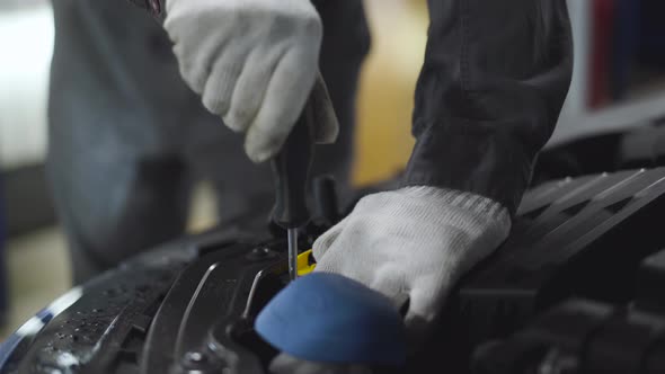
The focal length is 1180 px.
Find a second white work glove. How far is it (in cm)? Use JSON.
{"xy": [413, 246], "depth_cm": 83.4}
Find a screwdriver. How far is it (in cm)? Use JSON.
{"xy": [294, 185], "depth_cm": 78.6}
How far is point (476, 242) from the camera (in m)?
0.847
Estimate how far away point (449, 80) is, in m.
0.927
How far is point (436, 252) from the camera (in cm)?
82.3
